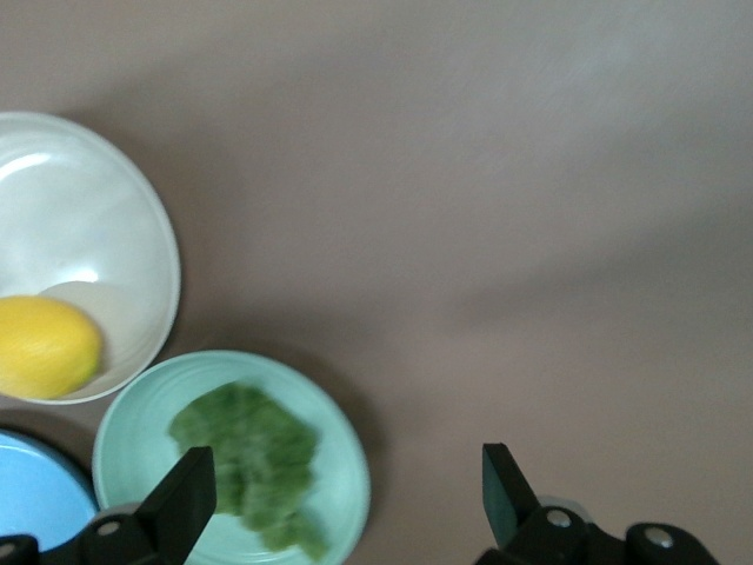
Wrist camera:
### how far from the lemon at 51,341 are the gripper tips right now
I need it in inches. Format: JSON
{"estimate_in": 9.4}

